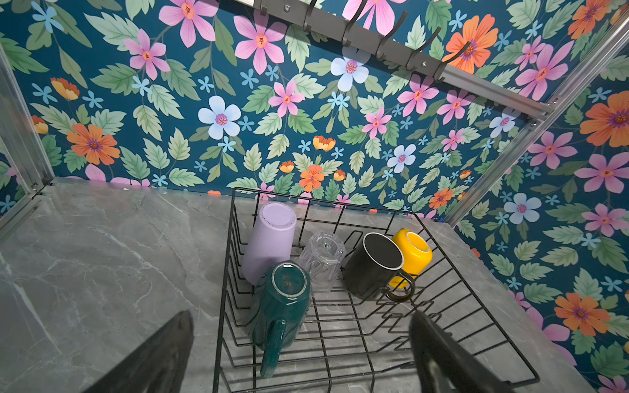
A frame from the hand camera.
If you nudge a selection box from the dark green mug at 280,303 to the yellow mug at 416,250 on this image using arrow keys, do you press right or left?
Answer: right
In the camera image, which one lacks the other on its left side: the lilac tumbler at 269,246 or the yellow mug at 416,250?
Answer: the lilac tumbler
